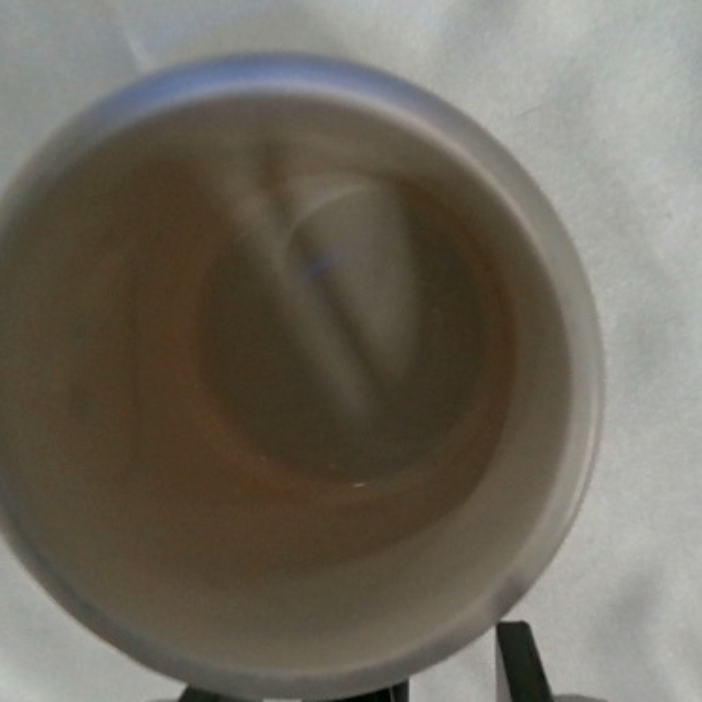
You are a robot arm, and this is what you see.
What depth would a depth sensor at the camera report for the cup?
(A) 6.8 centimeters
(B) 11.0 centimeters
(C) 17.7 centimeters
C
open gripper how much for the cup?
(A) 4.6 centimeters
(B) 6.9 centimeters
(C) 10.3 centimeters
C
